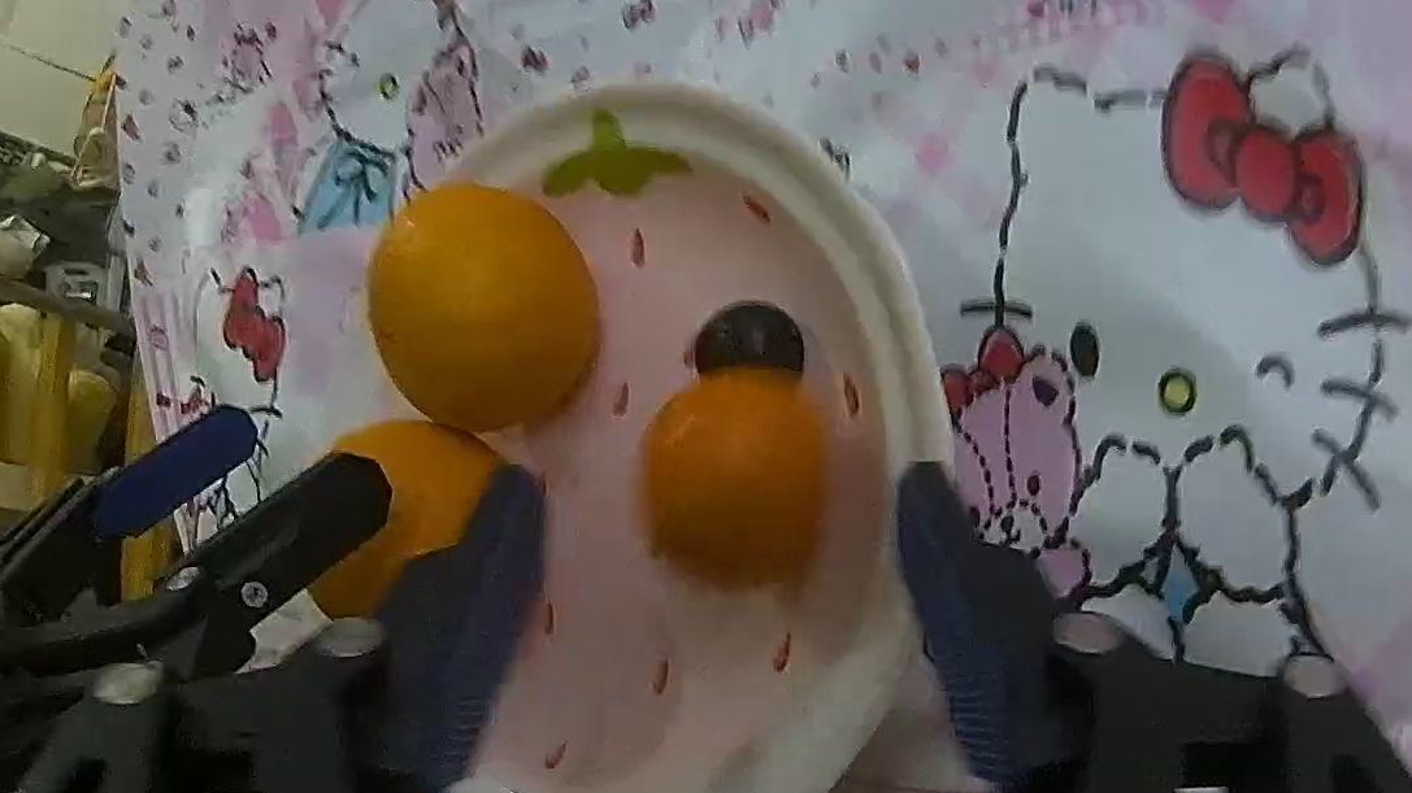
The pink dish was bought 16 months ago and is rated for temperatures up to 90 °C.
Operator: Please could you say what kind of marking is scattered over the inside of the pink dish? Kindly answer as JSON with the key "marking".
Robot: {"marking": "small red seed-shaped marks"}
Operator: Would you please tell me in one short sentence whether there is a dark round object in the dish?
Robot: Yes, there is a dark round object in the dish.
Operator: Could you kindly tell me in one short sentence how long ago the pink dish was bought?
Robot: The pink dish was bought 16 months ago.
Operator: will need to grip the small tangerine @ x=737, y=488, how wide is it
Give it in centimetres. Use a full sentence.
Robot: To grasp the small tangerine @ x=737, y=488, the gripper must open about 4 cm.
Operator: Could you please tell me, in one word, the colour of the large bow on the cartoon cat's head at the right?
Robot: Red
